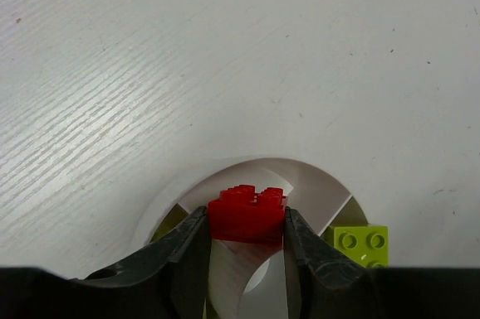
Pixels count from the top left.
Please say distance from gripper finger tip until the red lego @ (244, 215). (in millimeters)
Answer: 13 millimeters
